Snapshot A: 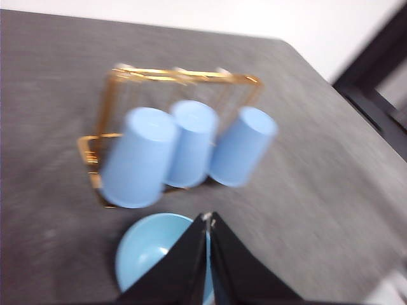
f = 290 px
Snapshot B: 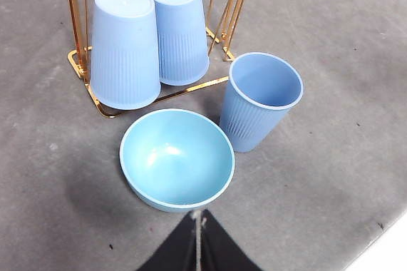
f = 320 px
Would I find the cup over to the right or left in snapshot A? left
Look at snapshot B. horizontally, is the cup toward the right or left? right
